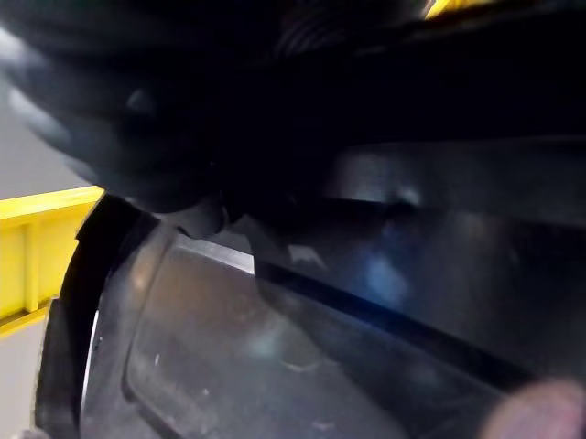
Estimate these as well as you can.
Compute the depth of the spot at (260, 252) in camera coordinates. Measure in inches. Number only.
4.3
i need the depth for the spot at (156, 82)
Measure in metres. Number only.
0.059
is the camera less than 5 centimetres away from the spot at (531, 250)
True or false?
False.
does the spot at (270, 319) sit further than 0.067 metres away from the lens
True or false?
True.
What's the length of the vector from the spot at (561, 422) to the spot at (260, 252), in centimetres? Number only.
9.3
